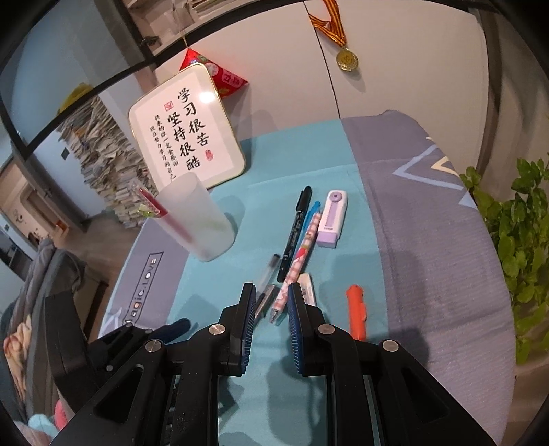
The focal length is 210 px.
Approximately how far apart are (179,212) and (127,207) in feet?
4.76

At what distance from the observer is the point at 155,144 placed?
34.3 centimetres

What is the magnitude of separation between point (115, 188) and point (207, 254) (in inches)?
54.09

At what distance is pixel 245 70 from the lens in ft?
1.53

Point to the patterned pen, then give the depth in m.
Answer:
(297, 264), 0.207 m

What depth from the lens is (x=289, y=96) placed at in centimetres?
52.2

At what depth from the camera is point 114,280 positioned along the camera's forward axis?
1.21 metres

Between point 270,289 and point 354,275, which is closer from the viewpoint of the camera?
point 354,275

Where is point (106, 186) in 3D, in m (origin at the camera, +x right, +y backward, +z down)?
(-1.178, -1.124, -0.341)

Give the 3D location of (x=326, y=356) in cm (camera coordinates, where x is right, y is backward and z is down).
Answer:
(2.0, -6.8, 4.6)

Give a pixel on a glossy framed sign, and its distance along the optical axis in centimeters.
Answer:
(187, 134), 33.7 centimeters

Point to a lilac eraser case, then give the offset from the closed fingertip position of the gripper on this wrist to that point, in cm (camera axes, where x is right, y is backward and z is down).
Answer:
(331, 220), offset (6.4, -9.9, -5.2)

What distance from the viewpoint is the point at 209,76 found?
0.29 metres

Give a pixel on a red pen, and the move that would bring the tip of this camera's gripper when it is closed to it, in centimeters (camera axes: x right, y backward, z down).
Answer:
(150,198), offset (-12.3, -5.5, -7.2)

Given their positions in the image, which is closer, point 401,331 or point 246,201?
point 401,331

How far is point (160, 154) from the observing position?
1.154 feet

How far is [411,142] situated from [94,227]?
3195 mm

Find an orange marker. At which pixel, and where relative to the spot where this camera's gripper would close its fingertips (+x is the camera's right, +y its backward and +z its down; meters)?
[357,309], offset (0.071, -0.034, 0.028)

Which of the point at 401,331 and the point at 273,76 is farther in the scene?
the point at 273,76

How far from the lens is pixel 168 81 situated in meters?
0.29

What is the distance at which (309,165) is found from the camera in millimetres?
322

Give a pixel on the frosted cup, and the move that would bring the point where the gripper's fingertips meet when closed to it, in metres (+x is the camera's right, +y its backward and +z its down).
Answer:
[199,223], offset (-0.084, -0.100, -0.049)

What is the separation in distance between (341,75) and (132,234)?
68.52 inches
